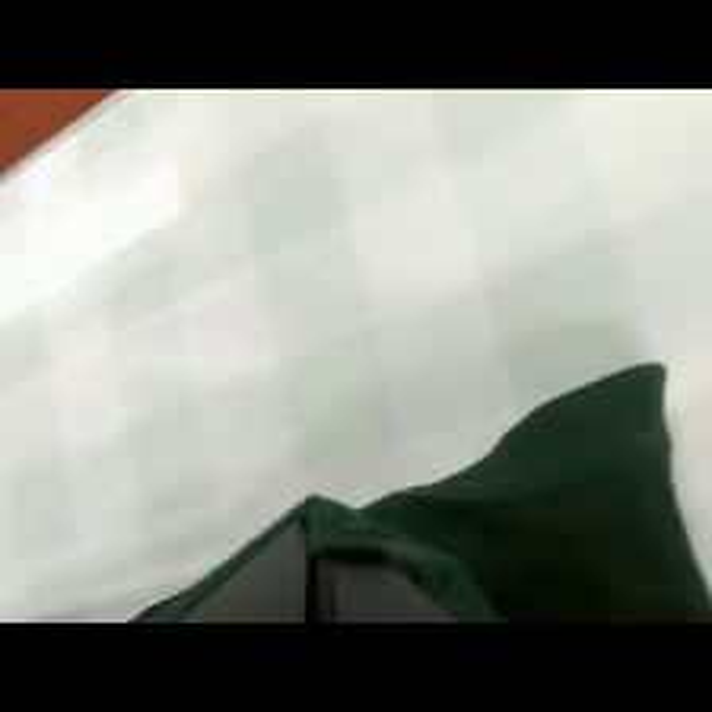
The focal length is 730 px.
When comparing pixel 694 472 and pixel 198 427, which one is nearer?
pixel 694 472

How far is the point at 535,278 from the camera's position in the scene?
8.34 inches

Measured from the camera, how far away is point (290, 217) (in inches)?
10.24

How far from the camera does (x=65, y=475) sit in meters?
0.314

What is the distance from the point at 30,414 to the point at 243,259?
0.431 feet

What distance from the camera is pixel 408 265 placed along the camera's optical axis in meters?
0.234

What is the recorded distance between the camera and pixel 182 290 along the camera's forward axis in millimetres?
285

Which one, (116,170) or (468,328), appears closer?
(468,328)

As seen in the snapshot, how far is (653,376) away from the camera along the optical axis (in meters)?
0.193

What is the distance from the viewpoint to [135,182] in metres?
0.302

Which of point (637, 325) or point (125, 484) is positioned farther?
point (125, 484)

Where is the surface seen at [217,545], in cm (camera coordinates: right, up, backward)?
(-3.4, -5.5, -26.8)

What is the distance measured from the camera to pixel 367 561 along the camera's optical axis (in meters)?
0.160

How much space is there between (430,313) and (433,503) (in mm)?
59

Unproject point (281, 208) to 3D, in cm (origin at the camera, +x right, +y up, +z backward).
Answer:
(-1.0, 6.8, -26.3)

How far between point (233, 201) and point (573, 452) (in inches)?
6.04

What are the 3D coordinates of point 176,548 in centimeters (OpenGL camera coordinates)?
(-5.1, -5.9, -27.9)

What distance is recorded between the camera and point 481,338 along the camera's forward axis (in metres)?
0.220

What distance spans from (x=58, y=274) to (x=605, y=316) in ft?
0.759

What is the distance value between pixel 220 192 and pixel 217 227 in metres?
0.013

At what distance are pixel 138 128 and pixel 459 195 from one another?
0.149 m
